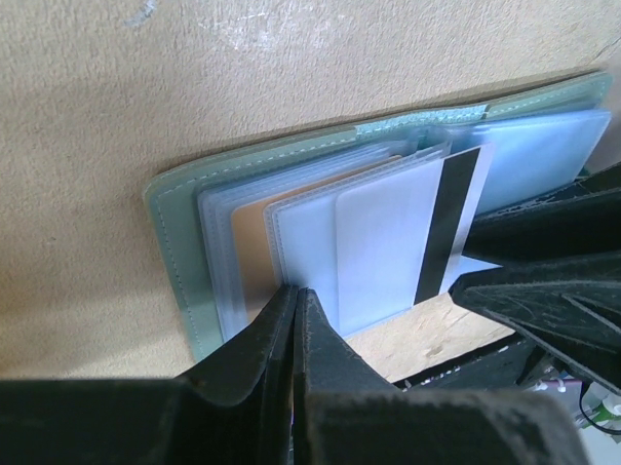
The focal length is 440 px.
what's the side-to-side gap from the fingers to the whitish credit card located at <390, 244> right: 3.2 cm
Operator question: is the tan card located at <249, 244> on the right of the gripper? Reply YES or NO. NO
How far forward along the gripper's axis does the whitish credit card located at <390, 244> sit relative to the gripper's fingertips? about 1.4 cm
